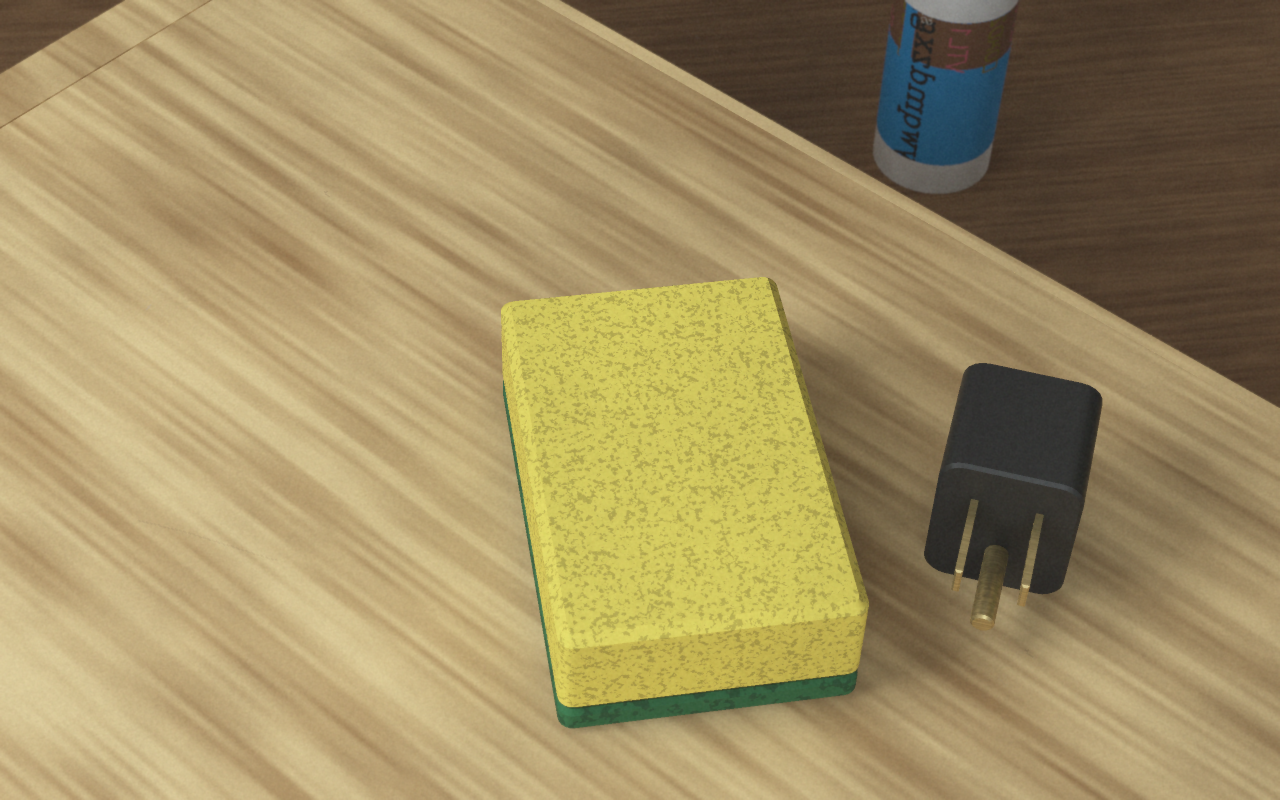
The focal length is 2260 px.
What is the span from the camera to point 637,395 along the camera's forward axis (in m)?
0.450

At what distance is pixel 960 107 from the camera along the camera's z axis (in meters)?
0.876

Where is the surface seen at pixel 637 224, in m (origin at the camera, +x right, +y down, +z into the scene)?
(-0.001, -0.041, 0.525)

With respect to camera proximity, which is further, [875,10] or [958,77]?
[875,10]

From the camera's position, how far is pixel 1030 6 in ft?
3.256

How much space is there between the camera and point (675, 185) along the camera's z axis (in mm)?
534

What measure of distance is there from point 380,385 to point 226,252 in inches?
2.18

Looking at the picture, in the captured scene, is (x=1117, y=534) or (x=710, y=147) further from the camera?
(x=710, y=147)

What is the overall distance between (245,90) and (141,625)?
0.162 metres

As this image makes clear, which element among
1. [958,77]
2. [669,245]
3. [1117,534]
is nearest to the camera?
[1117,534]

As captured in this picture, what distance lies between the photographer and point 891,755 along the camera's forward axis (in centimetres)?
42.8

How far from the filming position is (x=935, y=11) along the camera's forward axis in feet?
2.771

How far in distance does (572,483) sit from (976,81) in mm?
477

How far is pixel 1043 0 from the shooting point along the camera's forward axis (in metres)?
0.996

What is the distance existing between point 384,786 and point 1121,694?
14.3 centimetres

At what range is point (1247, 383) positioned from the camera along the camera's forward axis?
2.764 ft

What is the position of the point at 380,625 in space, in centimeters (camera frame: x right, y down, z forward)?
(-5.1, 4.4, 44.6)
